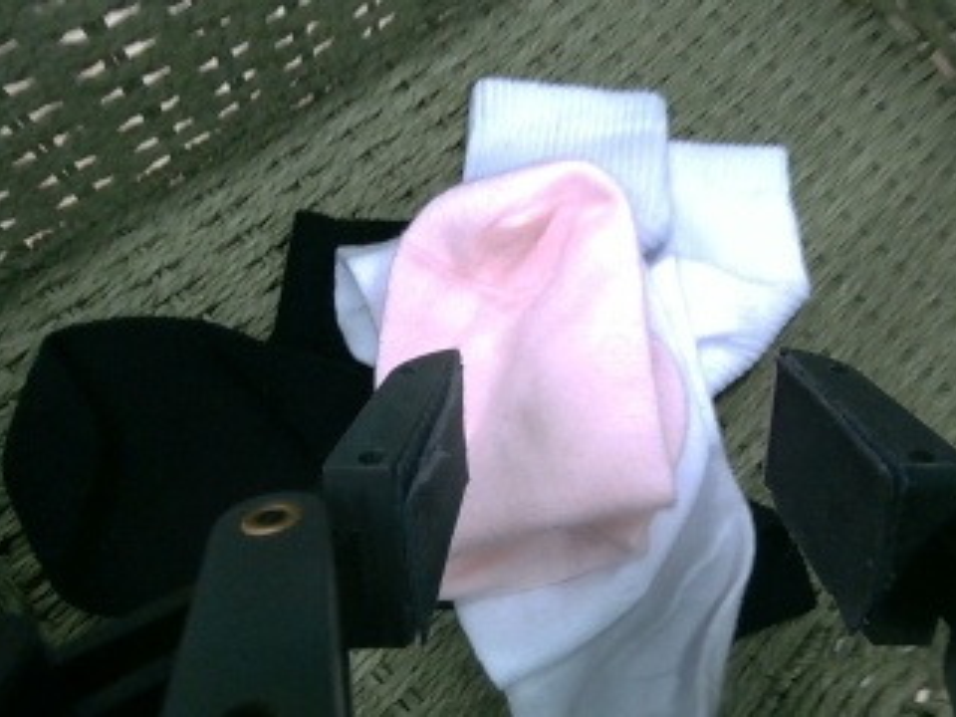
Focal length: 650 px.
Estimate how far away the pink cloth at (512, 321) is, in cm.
16.5
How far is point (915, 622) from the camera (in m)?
0.074
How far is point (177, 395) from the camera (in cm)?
17.3
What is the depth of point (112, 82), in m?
0.173
